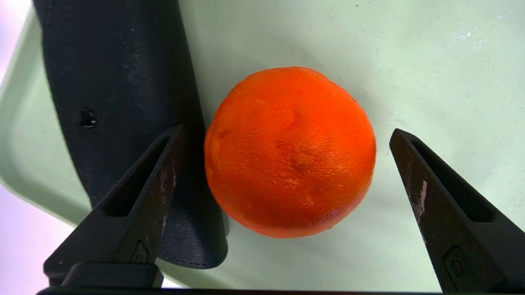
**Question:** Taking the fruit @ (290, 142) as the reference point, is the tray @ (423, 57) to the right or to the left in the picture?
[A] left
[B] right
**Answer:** [B]

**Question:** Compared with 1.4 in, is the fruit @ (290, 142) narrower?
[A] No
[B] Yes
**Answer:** [A]

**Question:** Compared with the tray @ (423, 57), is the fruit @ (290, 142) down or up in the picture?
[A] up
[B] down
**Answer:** [B]

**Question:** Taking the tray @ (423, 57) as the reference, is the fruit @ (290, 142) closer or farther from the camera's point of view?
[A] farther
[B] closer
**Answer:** [B]

